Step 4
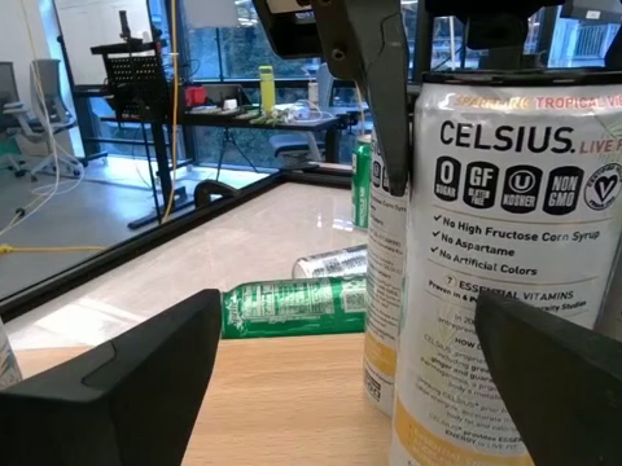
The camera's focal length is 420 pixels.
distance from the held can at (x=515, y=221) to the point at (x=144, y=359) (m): 0.09
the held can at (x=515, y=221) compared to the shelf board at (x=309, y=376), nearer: held can
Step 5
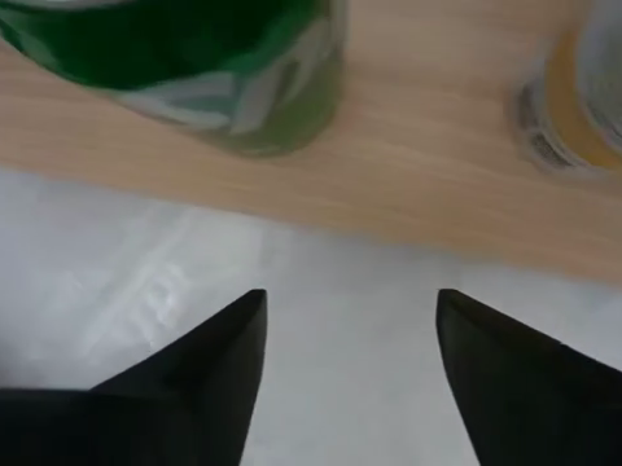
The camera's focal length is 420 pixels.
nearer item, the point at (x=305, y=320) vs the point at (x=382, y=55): point at (x=382, y=55)
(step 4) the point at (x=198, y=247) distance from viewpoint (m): 0.54
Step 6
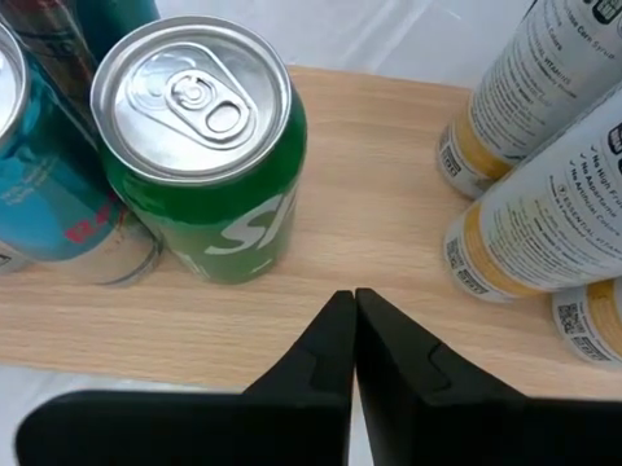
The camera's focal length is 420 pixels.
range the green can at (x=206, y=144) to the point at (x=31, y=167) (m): 0.05
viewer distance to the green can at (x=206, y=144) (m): 0.11
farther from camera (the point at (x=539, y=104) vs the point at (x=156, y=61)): point at (x=539, y=104)
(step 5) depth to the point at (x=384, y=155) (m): 0.17
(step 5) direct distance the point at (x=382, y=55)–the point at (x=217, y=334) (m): 0.13
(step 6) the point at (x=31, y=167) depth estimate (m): 0.11
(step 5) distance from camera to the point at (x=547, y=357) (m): 0.07
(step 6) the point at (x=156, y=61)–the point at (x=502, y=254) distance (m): 0.15
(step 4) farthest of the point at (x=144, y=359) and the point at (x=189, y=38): point at (x=189, y=38)
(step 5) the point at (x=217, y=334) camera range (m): 0.08
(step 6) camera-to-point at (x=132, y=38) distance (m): 0.12
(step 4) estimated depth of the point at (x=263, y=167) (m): 3.59
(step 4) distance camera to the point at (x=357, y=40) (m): 0.13
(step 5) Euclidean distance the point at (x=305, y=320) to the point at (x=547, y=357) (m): 0.16
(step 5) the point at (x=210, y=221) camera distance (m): 0.22
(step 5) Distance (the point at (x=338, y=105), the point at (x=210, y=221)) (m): 0.10
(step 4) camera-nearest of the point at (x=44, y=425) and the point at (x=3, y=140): point at (x=44, y=425)
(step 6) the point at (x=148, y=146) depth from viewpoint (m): 0.11
